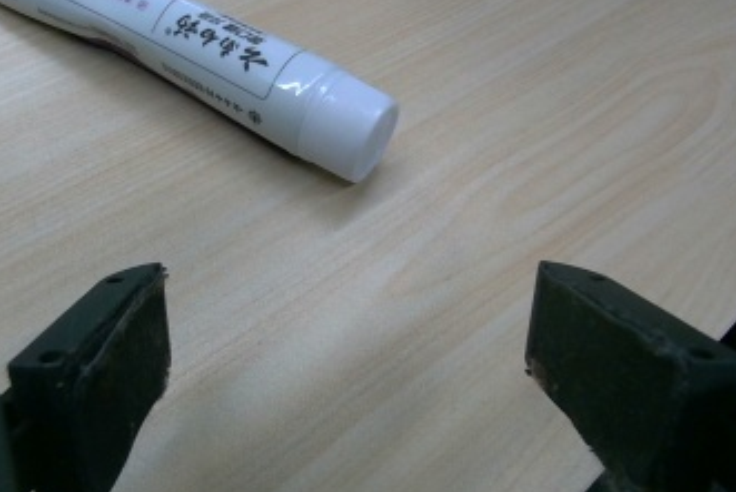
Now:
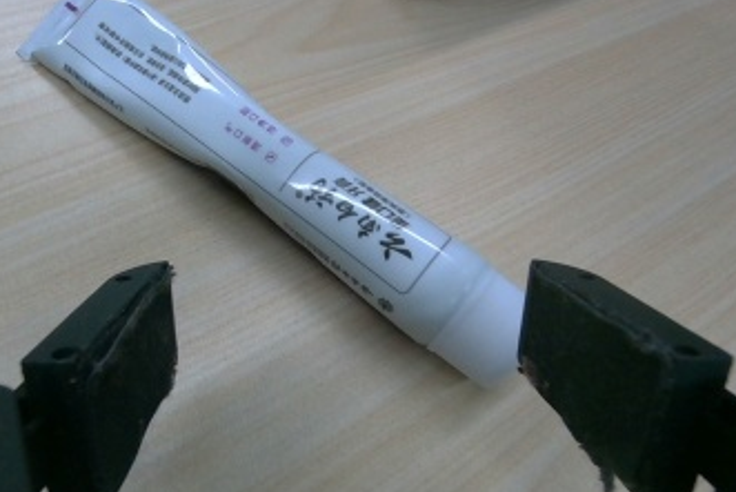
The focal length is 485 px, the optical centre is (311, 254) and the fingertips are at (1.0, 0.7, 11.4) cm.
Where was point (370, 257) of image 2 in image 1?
[233, 72]
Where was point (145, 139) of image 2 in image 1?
[41, 24]
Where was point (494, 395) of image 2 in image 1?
[370, 198]
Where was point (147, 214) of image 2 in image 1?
[49, 86]
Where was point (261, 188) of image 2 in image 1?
[137, 33]
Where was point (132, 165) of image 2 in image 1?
[32, 51]
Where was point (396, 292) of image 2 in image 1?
[259, 99]
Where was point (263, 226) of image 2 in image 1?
[154, 85]
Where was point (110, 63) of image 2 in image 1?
out of view
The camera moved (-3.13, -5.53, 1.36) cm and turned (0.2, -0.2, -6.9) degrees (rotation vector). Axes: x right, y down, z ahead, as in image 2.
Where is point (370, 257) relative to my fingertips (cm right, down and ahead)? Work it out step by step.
Same point in image 1: (233, 72)
Lens distortion: small
With the camera's turn undone = (233, 72) rotated by (-0.2, 0.2, 6.9) degrees = (257, 66)
Disparity in y = 66 − 257 = -191 px
Pixels from centre = 66 − 254 = -188 px
Depth = (focal length × move down − pixels from centre × move ahead) ÷ disparity = (485 × (-5.53) − (-188) × 1.36) ÷ (-191) = (-2682.05 − (-255.68)) ÷ (-191) = -2426.37 ÷ (-191) = 12.7 cm
Right of the camera = (x − centre x) × depth ÷ focal length = (370 − 311) × 12.7 ÷ 485 = 1.5 cm
Down from the camera = (y − centre y) × depth ÷ focal length = (257 − 254) × 12.7 ÷ 485 = 0.1 cm
Offset = (right, down, depth) − fingertips = (1.5, 0.1, 12.7) − (1.0, 0.7, 11.4) = (0.5, -0.6, 1.3) cm
Between the fingers? maybe
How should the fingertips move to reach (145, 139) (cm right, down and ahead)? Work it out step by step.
Same point in image 1: (41, 24)
Lens distortion: small
With the camera's turn undone = (41, 24) rotated by (-0.2, 0.2, 6.9) degrees = (73, -4)
Disparity in y = -4 − 139 = -143 px
Pixels from centre = -4 − 254 = -258 px
Depth = (focal length × move down − pixels from centre × move ahead) ÷ disparity = (485 × (-5.53) − (-258) × 1.36) ÷ (-143) = (-2682.05 − (-350.88)) ÷ (-143) = -2331.17 ÷ (-143) = 16.3 cm
Right of the camera = (x − centre x) × depth ÷ focal length = (145 − 311) × 16.3 ÷ 485 = -5.6 cm
Down from the camera = (y − centre y) × depth ÷ focal length = (139 − 254) × 16.3 ÷ 485 = -3.9 cm
Offset = (right, down, depth) − fingertips = (-5.6, -3.9, 16.3) − (1.0, 0.7, 11.4) = (-6.6, -4.6, 4.9) cm
Between the fingers? no
